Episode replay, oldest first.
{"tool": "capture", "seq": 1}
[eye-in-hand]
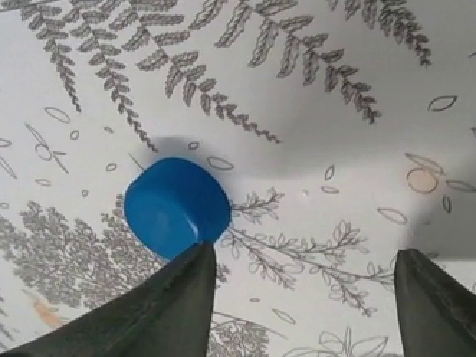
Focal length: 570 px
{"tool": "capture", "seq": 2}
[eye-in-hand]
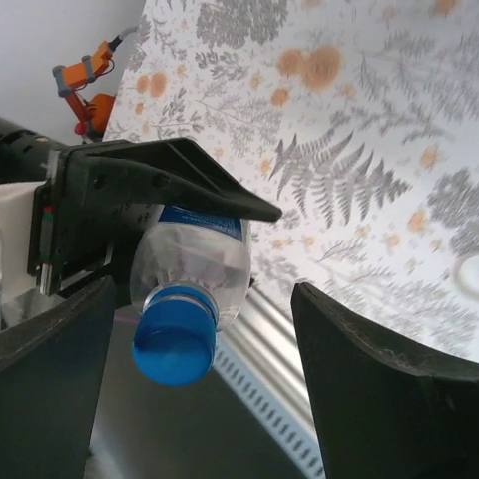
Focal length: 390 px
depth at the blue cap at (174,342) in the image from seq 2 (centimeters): 14
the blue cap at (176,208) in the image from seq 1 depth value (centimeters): 16
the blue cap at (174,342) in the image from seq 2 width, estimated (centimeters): 3
